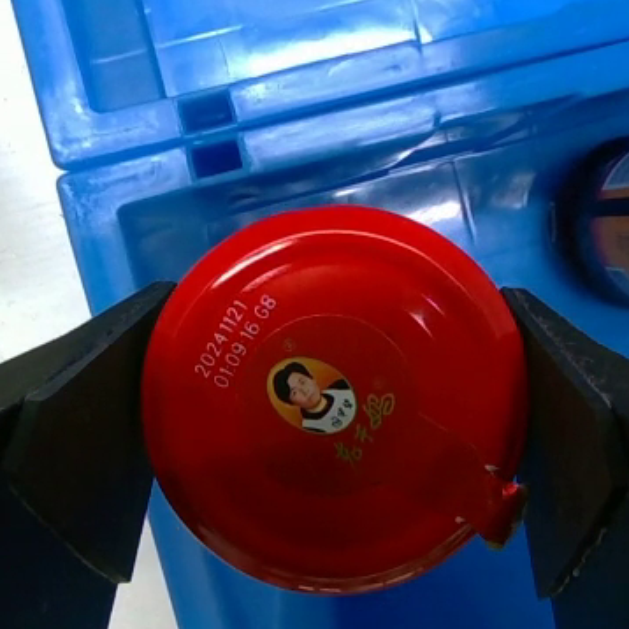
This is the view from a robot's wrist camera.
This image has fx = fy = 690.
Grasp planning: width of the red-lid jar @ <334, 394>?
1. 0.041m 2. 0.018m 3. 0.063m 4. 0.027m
3
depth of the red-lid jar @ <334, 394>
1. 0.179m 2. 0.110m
2
